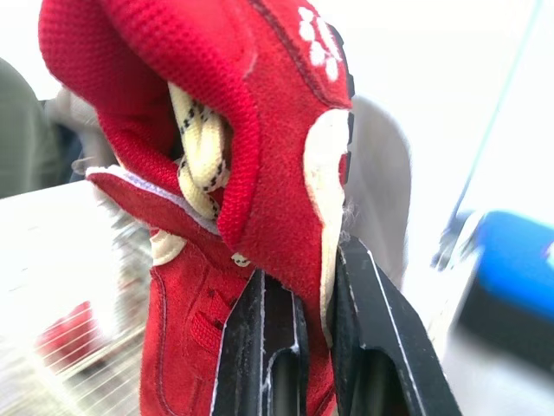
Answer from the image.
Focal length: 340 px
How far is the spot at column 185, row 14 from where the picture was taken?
Around 5.6cm
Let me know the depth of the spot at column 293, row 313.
Around 6.3cm
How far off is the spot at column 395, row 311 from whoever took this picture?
Around 6.4cm
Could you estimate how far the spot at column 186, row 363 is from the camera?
Around 11.1cm
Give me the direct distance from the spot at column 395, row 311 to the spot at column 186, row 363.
Around 7.7cm
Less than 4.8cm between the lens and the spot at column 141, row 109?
No
